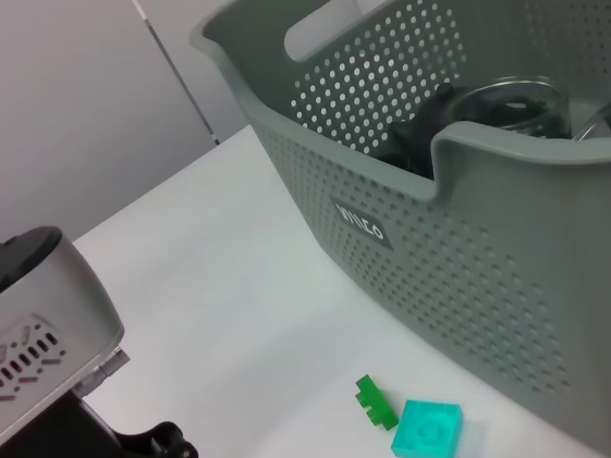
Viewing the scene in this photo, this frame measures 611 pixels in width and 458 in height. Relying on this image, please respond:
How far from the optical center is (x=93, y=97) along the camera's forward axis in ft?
2.640

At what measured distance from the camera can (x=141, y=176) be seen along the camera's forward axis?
0.865 meters

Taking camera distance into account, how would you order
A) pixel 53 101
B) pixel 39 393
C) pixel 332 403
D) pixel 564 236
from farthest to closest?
pixel 53 101
pixel 332 403
pixel 39 393
pixel 564 236

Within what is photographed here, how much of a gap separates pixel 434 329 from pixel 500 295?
0.326ft

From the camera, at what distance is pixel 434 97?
1.704 ft

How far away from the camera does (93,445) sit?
0.274 meters

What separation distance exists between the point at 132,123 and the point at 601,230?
71.7 cm

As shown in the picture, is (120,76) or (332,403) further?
(120,76)

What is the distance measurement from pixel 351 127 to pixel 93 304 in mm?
321

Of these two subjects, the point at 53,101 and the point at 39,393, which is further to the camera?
the point at 53,101

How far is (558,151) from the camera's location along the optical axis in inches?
7.35

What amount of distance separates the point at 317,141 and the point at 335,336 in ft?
0.555

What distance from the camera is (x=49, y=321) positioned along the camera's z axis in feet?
0.823

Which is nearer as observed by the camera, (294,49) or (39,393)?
(39,393)

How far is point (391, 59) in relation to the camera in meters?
0.534

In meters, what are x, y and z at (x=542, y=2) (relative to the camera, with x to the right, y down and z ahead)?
(0.182, -0.174, 0.508)

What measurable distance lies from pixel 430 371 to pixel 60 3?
1.975 ft

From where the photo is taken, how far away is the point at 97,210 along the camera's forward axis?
0.857 meters

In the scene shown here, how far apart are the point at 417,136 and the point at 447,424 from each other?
24.3 centimetres

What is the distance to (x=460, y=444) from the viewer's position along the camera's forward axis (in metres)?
0.352

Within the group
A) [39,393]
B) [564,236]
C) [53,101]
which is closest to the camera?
[564,236]

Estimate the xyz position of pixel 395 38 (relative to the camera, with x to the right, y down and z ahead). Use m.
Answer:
(0.072, -0.152, 0.529)

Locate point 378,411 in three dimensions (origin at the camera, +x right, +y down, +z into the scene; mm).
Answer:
(42, 105, 376)
